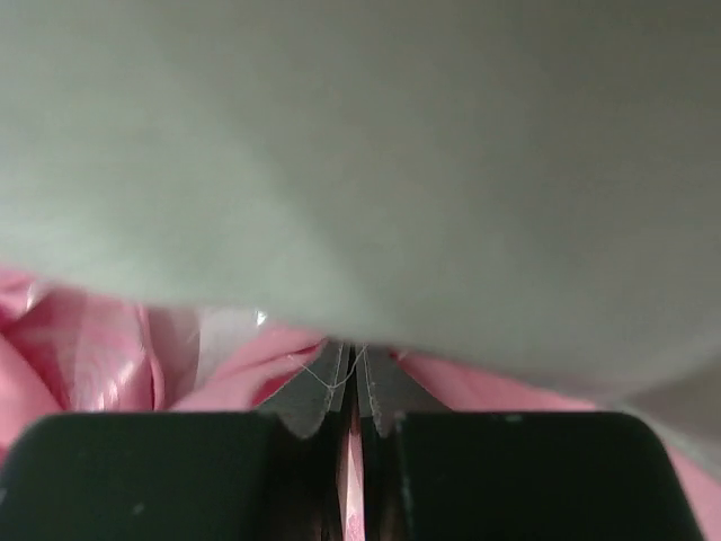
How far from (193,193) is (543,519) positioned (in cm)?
14.7

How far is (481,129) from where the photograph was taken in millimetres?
136

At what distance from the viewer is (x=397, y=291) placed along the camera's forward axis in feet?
0.49

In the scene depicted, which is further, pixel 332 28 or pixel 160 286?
pixel 160 286

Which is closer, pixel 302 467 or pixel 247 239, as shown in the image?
pixel 302 467

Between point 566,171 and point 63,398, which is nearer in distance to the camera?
point 566,171

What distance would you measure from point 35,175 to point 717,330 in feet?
0.78

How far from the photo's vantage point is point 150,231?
156 mm

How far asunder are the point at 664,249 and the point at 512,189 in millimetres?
52

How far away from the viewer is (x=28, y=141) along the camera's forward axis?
0.15m

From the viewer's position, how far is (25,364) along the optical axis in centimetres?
16.7

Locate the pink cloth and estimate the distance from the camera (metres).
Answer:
(249, 361), 0.154 metres

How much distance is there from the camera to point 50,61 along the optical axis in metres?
0.15

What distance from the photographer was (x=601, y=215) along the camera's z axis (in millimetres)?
138

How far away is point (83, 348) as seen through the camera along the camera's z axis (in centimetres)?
16.9

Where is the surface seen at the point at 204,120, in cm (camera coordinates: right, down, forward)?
(-5.1, -5.0, 14.5)

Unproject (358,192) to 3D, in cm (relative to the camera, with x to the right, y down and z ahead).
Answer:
(0.0, -2.6, 14.4)

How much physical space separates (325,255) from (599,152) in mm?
92
